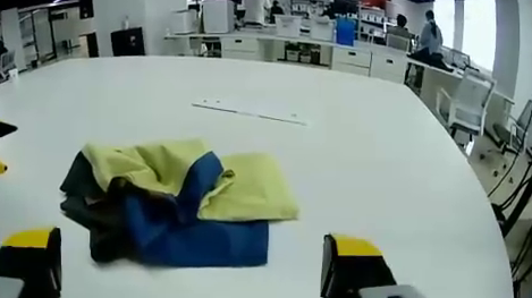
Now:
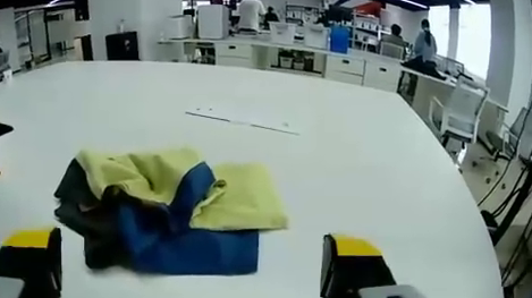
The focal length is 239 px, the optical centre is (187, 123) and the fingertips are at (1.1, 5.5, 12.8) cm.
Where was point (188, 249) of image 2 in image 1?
[197, 240]
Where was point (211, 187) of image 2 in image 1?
[219, 177]
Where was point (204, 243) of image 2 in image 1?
[213, 233]
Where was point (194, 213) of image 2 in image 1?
[202, 204]
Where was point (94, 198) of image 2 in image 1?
[100, 191]
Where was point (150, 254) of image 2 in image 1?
[158, 245]
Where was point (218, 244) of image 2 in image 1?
[227, 235]
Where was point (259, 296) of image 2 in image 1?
[267, 288]
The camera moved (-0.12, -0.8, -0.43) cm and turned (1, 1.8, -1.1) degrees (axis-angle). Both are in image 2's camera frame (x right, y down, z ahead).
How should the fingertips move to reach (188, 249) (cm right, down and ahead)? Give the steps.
Match in image 1: (197, 240)
Lens distortion: too large to triangulate
Estimated depth ≈ 23.8 cm
Right of the camera ≈ 0.1 cm
Down from the camera ≈ 14.1 cm
Offset = (right, down, depth) - fingertips = (0.1, 14.1, 23.8) - (1.1, 5.5, 12.8) = (-1.0, 8.6, 11.0) cm
Is that point where the fingertips would close? no
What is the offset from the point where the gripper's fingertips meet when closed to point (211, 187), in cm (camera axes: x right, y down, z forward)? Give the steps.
Match in image 1: (219, 177)
Lens distortion: small
Corrected for the turn = (219, 177) rotated by (-1, -1.8, 1.1) degrees = (210, 182)
Parallax in y = 182 - 187 = -5 px, too small to triangulate
Estimated depth ≈ 31.0 cm
Right of the camera ≈ 3.2 cm
Down from the camera ≈ 8.6 cm
Offset = (right, down, depth) - fingertips = (3.2, 8.6, 31.0) - (1.1, 5.5, 12.8) = (2.1, 3.1, 18.2) cm
Is that point where the fingertips would close? no
